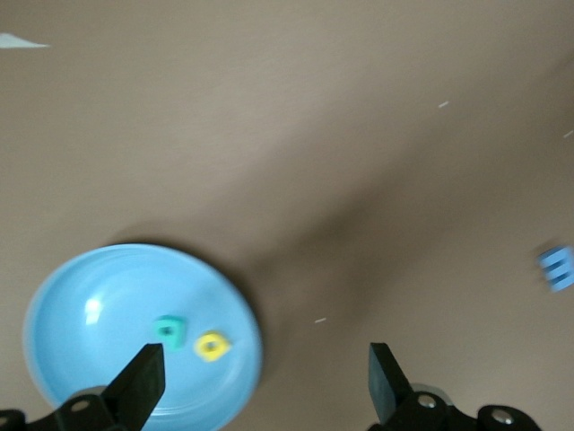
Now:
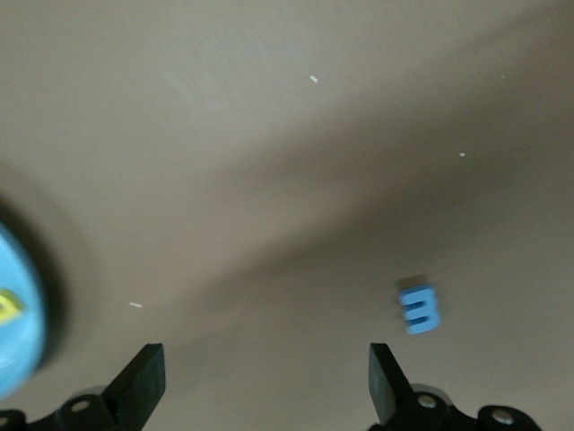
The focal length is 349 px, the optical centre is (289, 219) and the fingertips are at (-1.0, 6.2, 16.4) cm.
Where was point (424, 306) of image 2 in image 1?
[562, 265]
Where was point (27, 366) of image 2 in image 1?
[250, 388]
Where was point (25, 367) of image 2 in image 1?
[248, 389]
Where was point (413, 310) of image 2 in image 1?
[553, 270]
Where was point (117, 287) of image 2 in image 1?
[304, 309]
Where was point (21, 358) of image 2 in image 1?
[242, 383]
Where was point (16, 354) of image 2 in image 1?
[235, 380]
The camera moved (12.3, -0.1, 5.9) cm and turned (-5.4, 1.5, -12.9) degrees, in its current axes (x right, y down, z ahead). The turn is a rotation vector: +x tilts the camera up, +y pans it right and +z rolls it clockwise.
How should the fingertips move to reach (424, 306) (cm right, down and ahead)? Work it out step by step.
Match in image 1: (562, 265)
Lens distortion: small
Without the rotation = (562, 265) rotated by (5.4, -1.5, 12.9) degrees = (531, 288)
Parallax in x = 531 - 424 = 107 px
Pixels from centre = 531 - 289 = 242 px
Depth = (focal length * move right - pixels from centre * move ahead) / parallax = (349 * 12.3 - 242 * 5.9) / 107 = (4292.7 - 1427.8) / 107 = 2864.9 / 107 = 26.8 cm
Right of the camera = (x - centre x) * depth / focal length = (424 - 289) * 26.8 / 349 = 10.4 cm
Down from the camera = (y - centre y) * depth / focal length = (306 - 219) * 26.8 / 349 = 6.7 cm
From the fingertips = (right, down, depth) - fingertips = (10.4, 6.7, 26.8) - (-1.0, 6.2, 16.4) = (11.4, 0.5, 10.4) cm
Between the fingers? no
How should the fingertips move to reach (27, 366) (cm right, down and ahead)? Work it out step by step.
Match in image 1: (250, 388)
Lens distortion: small
Without the rotation = (250, 388) rotated by (5.4, -1.5, 12.9) degrees = (211, 337)
Parallax in x = 211 - 27 = 184 px
Pixels from centre = 211 - 289 = -78 px
Depth = (focal length * move right - pixels from centre * move ahead) / parallax = (349 * 12.3 - (-78) * 5.9) / 184 = (4292.7 - (-460.2)) / 184 = 4752.9 / 184 = 25.8 cm
Right of the camera ~ -19.6 cm
Down from the camera ~ 11.0 cm
From the fingertips = (right, down, depth) - fingertips = (-19.6, 11.0, 25.8) - (-1.0, 6.2, 16.4) = (-18.6, 4.8, 9.4) cm
Between the fingers? no
